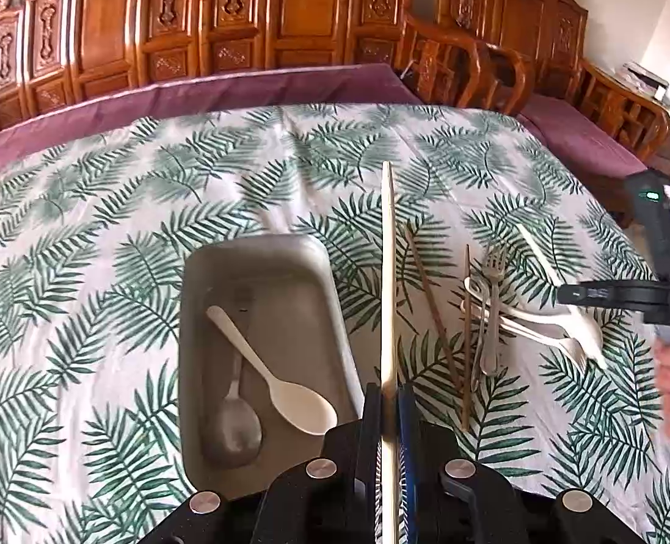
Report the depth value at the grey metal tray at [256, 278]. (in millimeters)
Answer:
347 mm
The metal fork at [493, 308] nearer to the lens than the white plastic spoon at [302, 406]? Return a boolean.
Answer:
false
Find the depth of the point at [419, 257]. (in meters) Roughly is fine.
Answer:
0.39 m
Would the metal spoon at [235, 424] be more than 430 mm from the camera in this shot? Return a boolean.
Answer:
false
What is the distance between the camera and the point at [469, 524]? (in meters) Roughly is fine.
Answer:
0.06 m
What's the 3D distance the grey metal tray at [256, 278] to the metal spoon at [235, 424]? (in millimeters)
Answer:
140 mm
